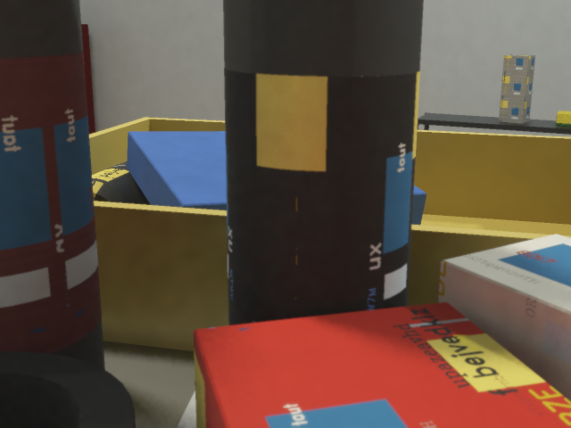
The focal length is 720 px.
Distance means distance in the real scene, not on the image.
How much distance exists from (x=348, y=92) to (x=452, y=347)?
3.67 inches

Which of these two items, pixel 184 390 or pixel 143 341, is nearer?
pixel 184 390

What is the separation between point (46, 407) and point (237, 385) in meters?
0.082

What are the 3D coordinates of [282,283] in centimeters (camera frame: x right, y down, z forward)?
(-0.1, 2.6, 27.0)

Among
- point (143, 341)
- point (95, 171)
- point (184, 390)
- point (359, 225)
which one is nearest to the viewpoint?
point (359, 225)

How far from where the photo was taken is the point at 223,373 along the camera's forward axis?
0.729 ft

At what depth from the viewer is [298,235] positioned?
26.2 centimetres

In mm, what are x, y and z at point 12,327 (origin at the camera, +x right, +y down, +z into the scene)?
(-103, 43, 277)

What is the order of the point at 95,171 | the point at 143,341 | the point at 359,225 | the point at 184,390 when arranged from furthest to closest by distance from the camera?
the point at 95,171 > the point at 143,341 > the point at 184,390 > the point at 359,225

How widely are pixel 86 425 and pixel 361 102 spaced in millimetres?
138

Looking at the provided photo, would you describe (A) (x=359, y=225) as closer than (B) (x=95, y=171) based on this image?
Yes

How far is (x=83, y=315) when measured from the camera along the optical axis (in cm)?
30.2

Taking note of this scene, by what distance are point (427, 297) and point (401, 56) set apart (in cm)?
12.9

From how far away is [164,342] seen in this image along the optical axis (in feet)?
1.252

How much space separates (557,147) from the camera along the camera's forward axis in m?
0.584

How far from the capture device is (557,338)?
23.5 centimetres

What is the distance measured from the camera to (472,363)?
0.228 m

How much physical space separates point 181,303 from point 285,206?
133mm

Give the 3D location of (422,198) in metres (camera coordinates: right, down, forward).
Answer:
(0.087, -0.010, 0.456)

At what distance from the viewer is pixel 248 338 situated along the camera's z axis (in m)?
0.246

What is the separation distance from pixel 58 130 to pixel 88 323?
84 millimetres

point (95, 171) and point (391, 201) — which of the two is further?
point (95, 171)

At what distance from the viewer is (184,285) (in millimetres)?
370
